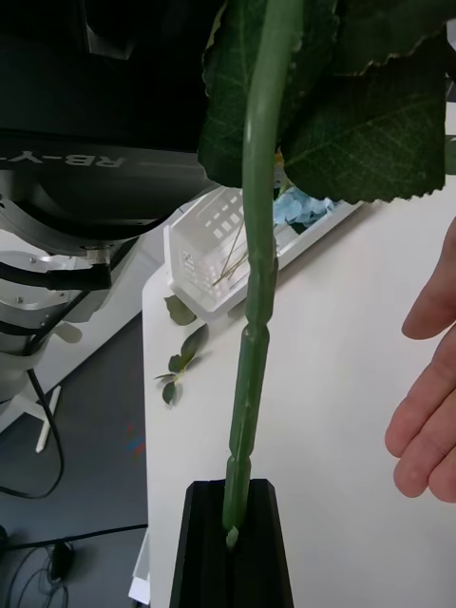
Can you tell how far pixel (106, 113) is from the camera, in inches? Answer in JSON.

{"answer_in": 3.2}

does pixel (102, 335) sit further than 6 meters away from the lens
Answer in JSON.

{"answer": false}

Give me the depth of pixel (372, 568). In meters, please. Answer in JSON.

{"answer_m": 0.304}

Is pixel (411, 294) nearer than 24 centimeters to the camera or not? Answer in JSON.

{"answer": false}

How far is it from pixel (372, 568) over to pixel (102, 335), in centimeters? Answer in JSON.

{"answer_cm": 277.0}

